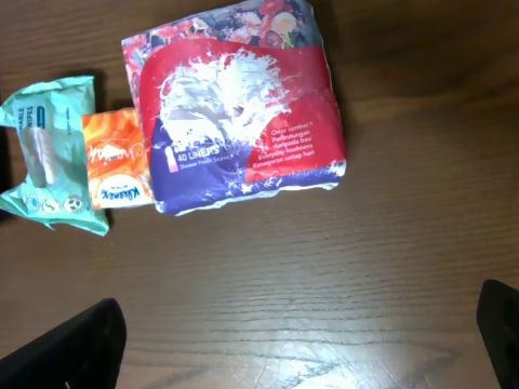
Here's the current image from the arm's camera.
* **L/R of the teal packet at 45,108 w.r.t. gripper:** Left
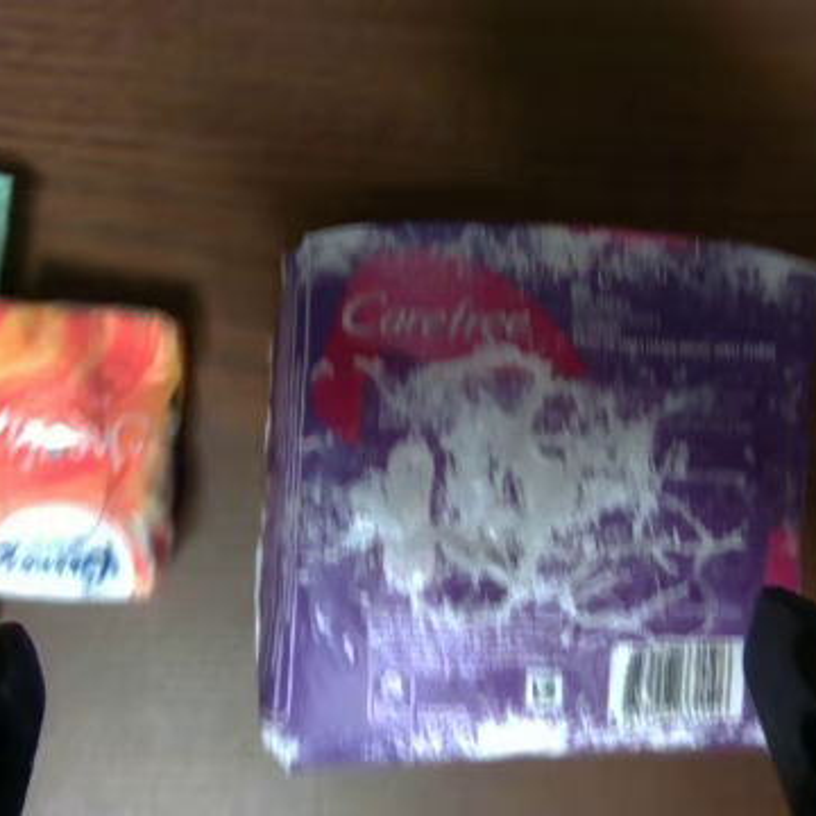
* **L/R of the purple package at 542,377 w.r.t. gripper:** Right
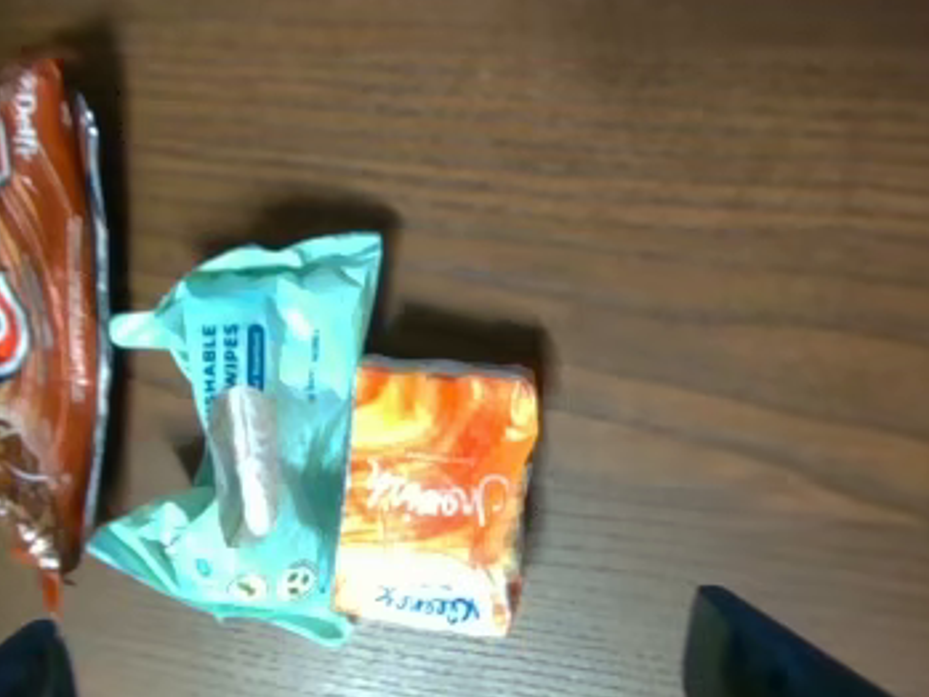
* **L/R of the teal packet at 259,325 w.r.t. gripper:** Left
